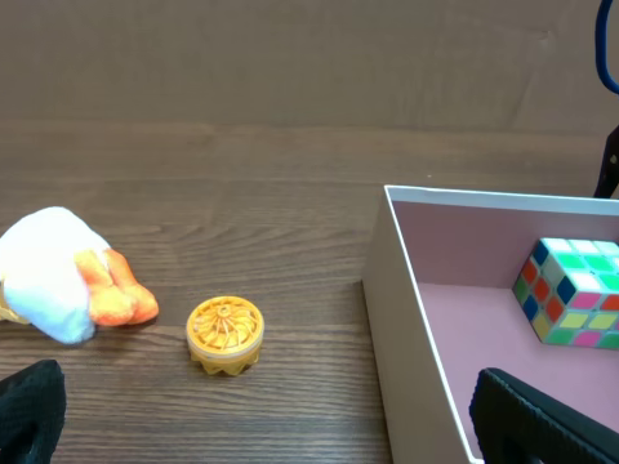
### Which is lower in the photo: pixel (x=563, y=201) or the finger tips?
The finger tips are lower in the photo.

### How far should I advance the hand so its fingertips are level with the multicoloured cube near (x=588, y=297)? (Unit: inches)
6.2 in in the pointing direction.

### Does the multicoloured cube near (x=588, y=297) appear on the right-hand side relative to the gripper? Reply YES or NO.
YES

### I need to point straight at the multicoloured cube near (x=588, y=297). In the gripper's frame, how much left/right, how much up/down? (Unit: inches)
Go 8.2 in to the right and 3.4 in down.

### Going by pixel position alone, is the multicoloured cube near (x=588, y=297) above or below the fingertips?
In the picture, the multicoloured cube near (x=588, y=297) is above the fingertips.

